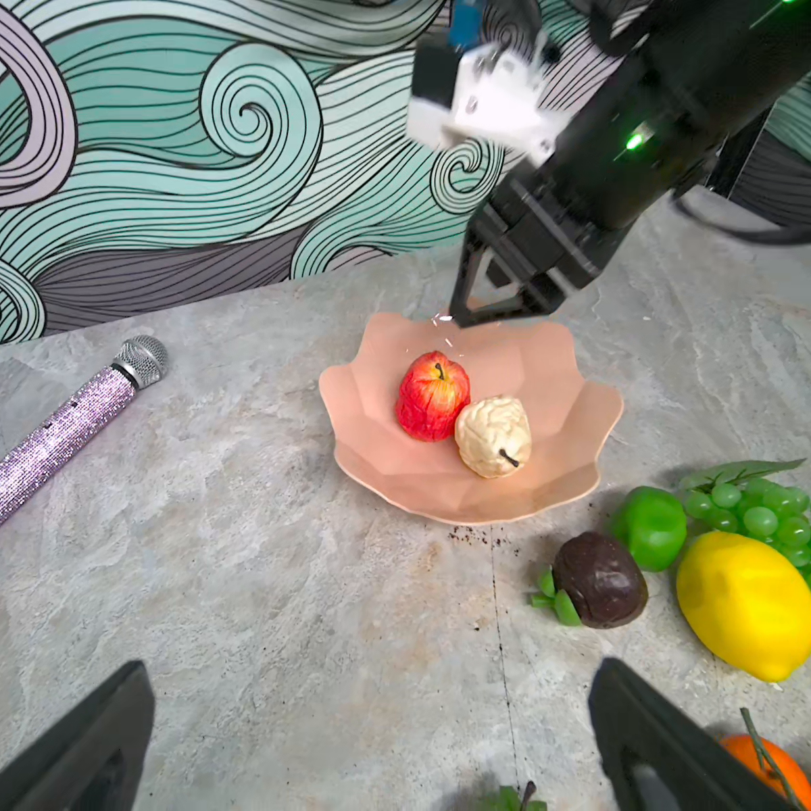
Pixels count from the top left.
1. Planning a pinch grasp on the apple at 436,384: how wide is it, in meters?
0.056 m
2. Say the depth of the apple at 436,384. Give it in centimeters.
39.0 cm
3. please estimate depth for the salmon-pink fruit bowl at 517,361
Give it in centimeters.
46.0 cm
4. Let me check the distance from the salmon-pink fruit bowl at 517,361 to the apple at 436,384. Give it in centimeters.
11.9 cm
